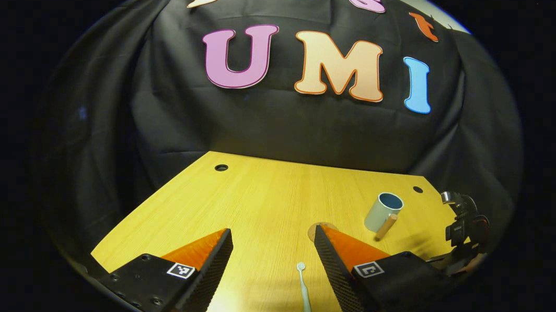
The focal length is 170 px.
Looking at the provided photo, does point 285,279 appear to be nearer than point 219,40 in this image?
Yes

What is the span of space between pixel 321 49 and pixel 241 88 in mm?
344

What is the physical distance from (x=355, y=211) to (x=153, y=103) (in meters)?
0.947

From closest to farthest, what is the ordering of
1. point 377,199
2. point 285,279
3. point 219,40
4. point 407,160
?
1. point 285,279
2. point 377,199
3. point 219,40
4. point 407,160

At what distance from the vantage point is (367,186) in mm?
550

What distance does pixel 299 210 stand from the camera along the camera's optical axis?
435 millimetres

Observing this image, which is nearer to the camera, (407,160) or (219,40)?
(219,40)

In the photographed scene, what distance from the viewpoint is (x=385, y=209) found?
307mm

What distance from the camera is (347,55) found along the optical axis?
47.6 centimetres

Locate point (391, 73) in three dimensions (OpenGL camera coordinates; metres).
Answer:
(0.456, 0.379, -0.480)

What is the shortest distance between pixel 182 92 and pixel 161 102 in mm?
126

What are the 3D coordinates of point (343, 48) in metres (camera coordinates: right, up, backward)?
(0.246, 0.455, -0.466)

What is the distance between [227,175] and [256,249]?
33.2cm

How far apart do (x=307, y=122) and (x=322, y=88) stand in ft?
0.516

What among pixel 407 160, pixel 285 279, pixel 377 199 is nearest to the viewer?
pixel 285 279

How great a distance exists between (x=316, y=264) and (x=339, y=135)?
1.677 ft

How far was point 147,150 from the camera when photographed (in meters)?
0.675

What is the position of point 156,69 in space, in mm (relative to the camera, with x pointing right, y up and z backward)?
(-558, 462, -519)

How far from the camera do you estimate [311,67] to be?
0.505 metres

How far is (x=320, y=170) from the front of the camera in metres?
0.638

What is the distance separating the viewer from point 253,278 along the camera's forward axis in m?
0.232

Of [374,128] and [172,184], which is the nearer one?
[172,184]

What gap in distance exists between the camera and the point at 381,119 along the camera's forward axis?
561 mm
